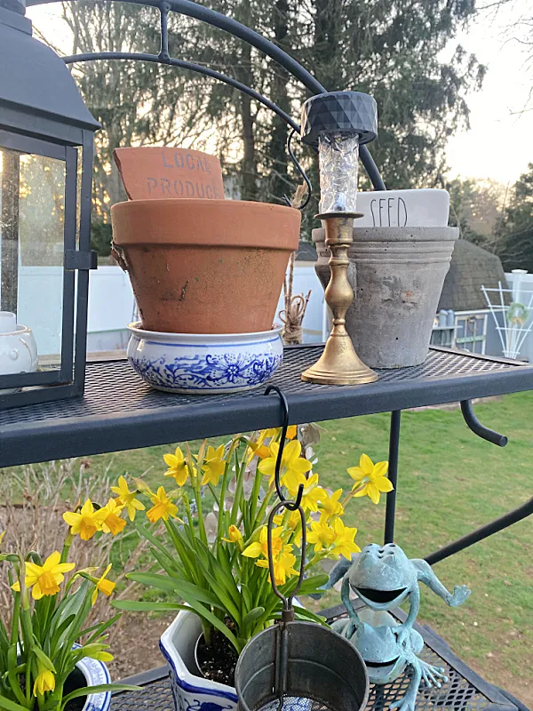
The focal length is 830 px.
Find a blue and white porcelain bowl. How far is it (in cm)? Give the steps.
Location: (204, 359)
Edges: (128, 359), (281, 361)
Apparent size = sqrt((281 - 128)**2 + (361 - 359)**2) = 153 px
True size ~ 13.1 cm
Distance = focal length * true size / apparent size = 830 * 13.1 / 153 = 71.1 cm
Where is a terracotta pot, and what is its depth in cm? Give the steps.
Location: (205, 262)
Edges: (118, 255), (285, 267)
Apparent size = sqrt((285 - 118)**2 + (267 - 255)**2) = 167 px
True size ~ 14.2 cm
Distance = focal length * true size / apparent size = 830 * 14.2 / 167 = 70.6 cm
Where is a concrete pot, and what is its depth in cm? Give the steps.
Location: (393, 291)
Edges: (385, 367), (398, 228)
Apparent size = sqrt((398 - 385)**2 + (367 - 228)**2) = 140 px
True size ~ 14.1 cm
Distance = focal length * true size / apparent size = 830 * 14.1 / 140 = 83.6 cm
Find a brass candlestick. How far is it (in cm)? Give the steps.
Location: (339, 303)
Edges: (339, 212), (339, 383)
Apparent size = 383 - 212 = 171 px
True size ~ 16.0 cm
Distance = focal length * true size / apparent size = 830 * 16.0 / 171 = 77.7 cm
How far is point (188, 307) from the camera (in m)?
0.70
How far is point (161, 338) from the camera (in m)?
0.71
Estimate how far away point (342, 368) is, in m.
0.77
